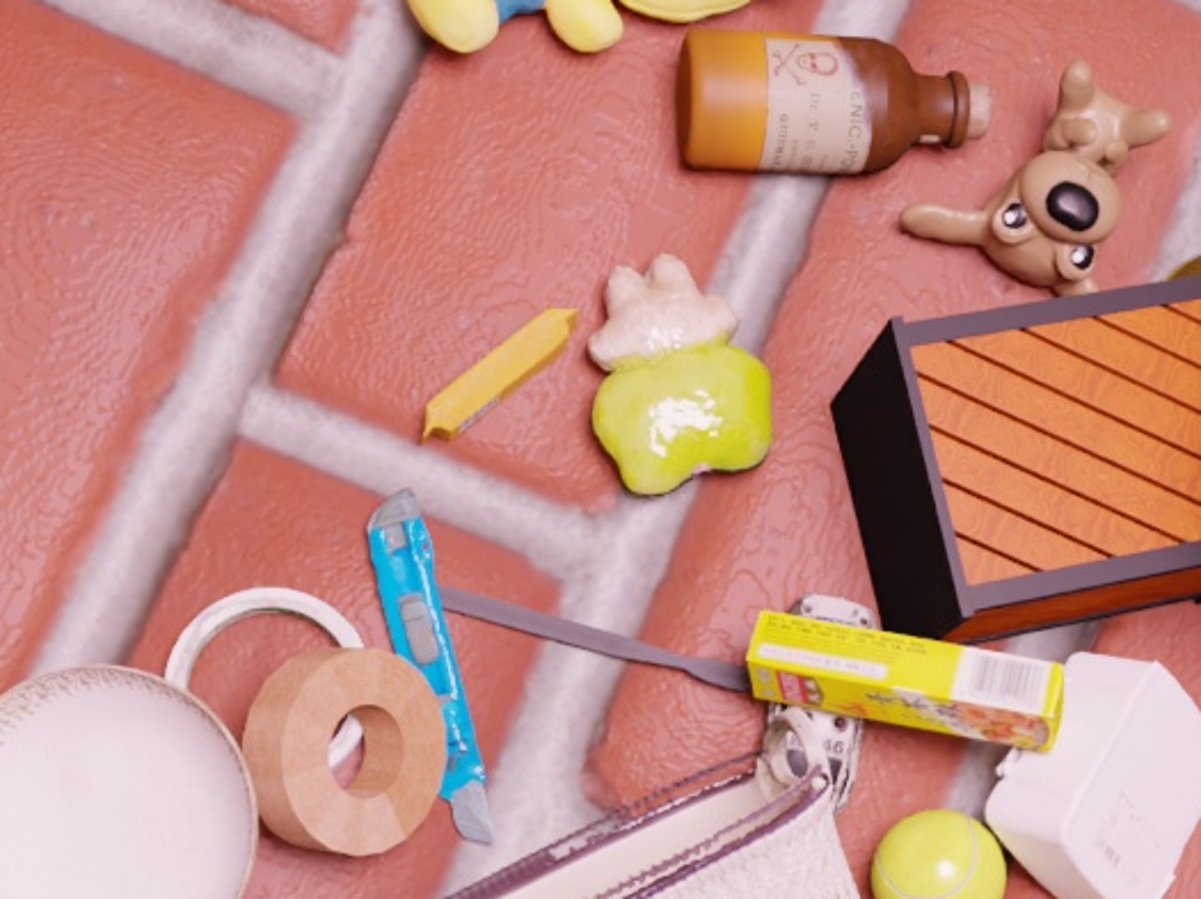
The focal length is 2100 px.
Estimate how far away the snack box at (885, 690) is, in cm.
98.5
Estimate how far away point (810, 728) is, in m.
1.01
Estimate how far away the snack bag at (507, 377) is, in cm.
102.3
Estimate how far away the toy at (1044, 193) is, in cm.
107.5
